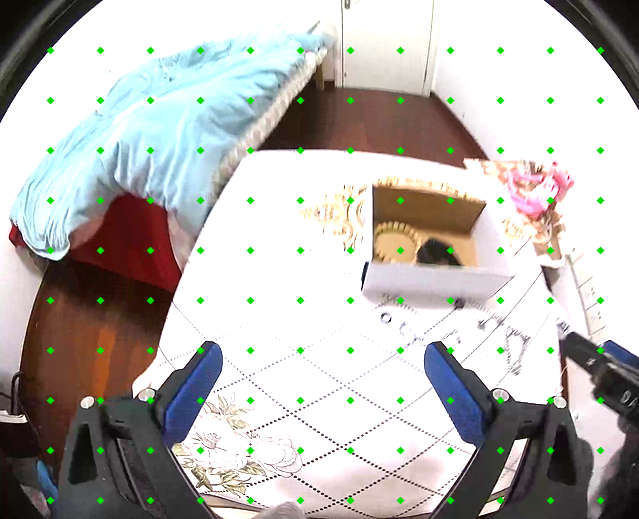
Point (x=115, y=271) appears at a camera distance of 23.5 inches.
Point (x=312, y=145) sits 49.1 inches from the camera.
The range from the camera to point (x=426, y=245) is 11.3 inches.
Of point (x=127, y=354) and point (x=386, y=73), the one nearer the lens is point (x=127, y=354).
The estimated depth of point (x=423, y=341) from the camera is 10.1 inches.
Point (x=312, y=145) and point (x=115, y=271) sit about 45.2 inches from each other.
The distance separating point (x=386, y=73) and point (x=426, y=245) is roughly 91.2 inches.
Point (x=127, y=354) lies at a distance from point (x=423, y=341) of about 37.7 inches.
